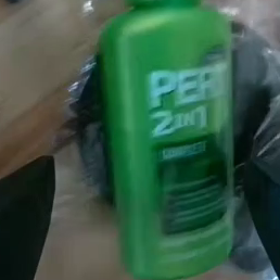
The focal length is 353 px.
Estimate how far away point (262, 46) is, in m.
0.137
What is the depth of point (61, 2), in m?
0.111
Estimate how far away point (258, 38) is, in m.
0.139
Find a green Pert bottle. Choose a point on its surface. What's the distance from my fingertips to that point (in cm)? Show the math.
Where the fingertips would meet: pixel (149, 176), depth: about 11.0 cm
Green Pert bottle: pixel (167, 123), depth: about 9.6 cm
Ahead = object depth - fingertip depth = 9.6 - 11.0 = -1.4 cm
Right of the fingertips: about 0.4 cm
Down from the fingertips: about -1.7 cm
Distance = sqrt(ahead^2 + right^2 + down^2) = sqrt((-1.4)^2 + 0.4^2 + (-1.7)^2) = 2.2 cm
